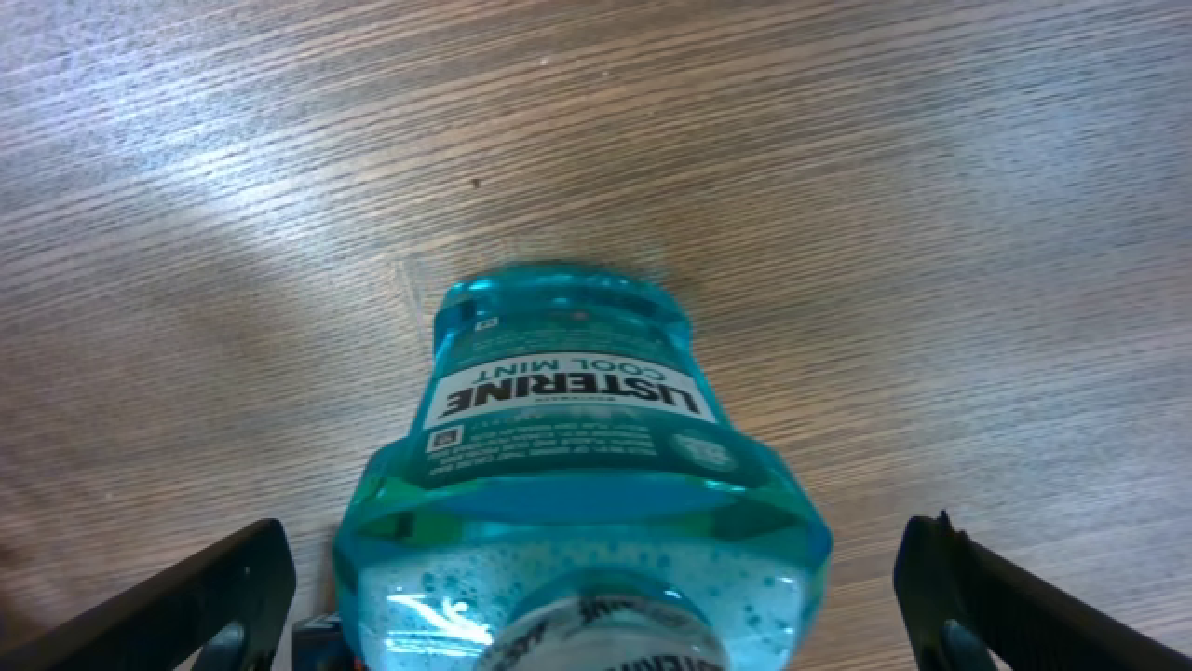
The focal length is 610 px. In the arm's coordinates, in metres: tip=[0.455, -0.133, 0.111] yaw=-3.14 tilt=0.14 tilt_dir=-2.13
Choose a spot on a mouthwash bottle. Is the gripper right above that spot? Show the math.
Mouthwash bottle: at (582, 534)
Where the gripper would land: (590, 550)
Gap right in the image ≈ -0.002 m
Gap up in the image ≈ 0.011 m
Image right, in the arm's axes = (cos(yaw), sin(yaw)) = (cos(-3.14), sin(-3.14)) = (-1.000, -0.002)
Image up, in the arm's axes = (-sin(yaw), cos(yaw)) = (0.002, -1.000)
Move = gap right × image right + gap up × image up = -0.002 × (-1.000, -0.002) + 0.011 × (0.002, -1.000) = (0.002, -0.011) m
Goal = tip + move = (0.455, -0.133) + (0.002, -0.011) = (0.457, -0.144) m
Length of the move = √(0.002² + (-0.011)²) = 0.011 m
Lined up (within 0.02 m)? 0.011 < 0.02, so yes
